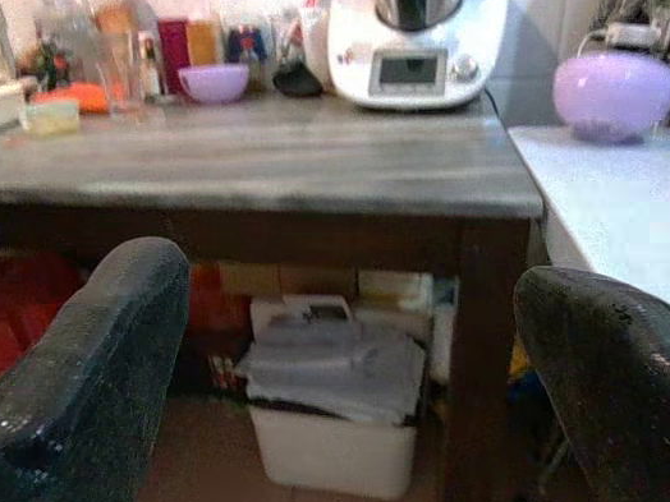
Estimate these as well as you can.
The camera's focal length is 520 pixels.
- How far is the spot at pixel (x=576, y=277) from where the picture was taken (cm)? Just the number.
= 9.0
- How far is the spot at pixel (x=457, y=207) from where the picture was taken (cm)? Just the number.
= 47.7
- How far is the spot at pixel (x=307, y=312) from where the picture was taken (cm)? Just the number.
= 106.9
